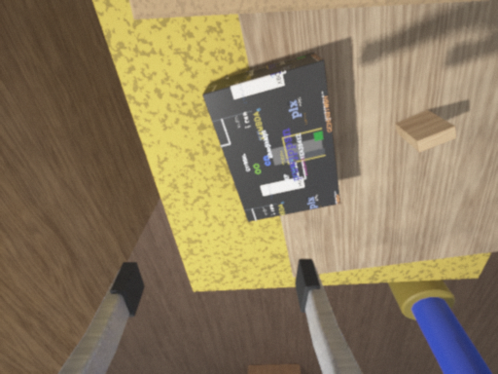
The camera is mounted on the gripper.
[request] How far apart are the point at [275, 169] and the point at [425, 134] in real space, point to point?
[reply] 0.159 metres
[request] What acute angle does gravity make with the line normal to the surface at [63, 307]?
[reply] 90°
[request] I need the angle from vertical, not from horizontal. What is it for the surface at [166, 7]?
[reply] 90°
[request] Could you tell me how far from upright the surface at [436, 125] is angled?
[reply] 0°
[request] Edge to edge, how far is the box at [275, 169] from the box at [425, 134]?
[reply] 0.083 metres
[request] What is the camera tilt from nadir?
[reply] 33°
